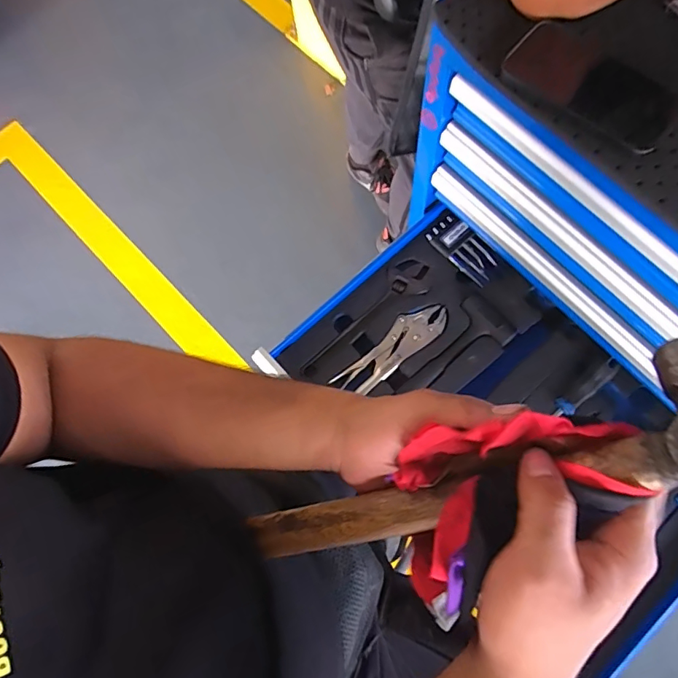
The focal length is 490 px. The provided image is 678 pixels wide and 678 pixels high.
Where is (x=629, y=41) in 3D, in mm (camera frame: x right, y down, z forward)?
(274, -280, 452)

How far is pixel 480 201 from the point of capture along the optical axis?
675 mm

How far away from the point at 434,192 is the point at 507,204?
11.9 centimetres

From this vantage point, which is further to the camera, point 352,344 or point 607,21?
point 352,344

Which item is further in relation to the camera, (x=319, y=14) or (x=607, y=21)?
(x=319, y=14)

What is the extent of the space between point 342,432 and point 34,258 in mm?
1787

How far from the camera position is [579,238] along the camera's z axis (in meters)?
0.59

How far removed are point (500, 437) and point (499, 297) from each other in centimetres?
51.9

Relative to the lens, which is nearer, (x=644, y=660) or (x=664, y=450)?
(x=664, y=450)

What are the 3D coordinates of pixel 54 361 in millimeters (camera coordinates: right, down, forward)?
(-194, 16, 343)

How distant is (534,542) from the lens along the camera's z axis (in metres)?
0.21

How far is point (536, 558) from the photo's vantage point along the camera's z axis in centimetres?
21.0

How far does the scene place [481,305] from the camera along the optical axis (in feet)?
2.33

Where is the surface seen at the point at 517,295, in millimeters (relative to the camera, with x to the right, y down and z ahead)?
(272, -65, 727)

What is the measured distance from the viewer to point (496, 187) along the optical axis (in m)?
0.63

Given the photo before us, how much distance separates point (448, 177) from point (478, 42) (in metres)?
0.22

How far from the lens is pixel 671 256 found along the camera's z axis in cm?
43.3

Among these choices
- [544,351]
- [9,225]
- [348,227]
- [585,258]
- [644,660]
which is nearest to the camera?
[585,258]

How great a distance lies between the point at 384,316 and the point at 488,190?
0.23m

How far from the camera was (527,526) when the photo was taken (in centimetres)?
21.8

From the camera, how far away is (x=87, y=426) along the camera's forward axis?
327 mm

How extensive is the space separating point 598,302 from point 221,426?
0.51 metres

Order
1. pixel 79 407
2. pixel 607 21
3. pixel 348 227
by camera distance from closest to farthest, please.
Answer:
pixel 79 407 → pixel 607 21 → pixel 348 227
